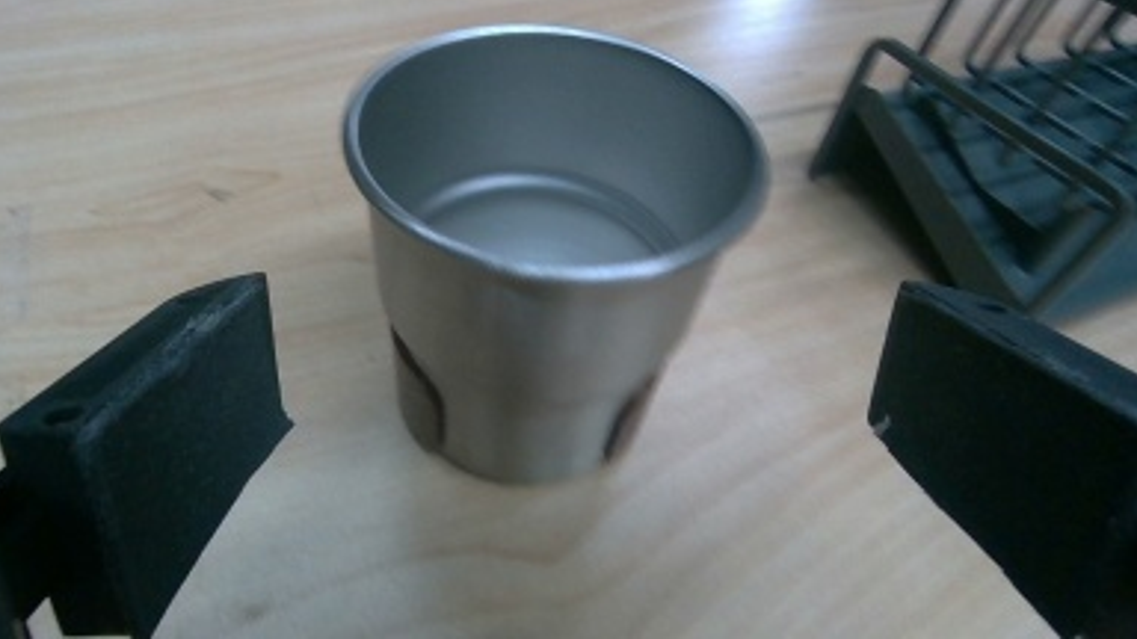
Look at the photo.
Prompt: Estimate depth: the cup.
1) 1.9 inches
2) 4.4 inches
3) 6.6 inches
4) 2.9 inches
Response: 3)

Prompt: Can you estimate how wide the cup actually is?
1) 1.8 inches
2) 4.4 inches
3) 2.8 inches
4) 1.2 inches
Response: 3)

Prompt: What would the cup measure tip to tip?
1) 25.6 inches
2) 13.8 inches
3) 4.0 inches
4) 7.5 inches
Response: 3)

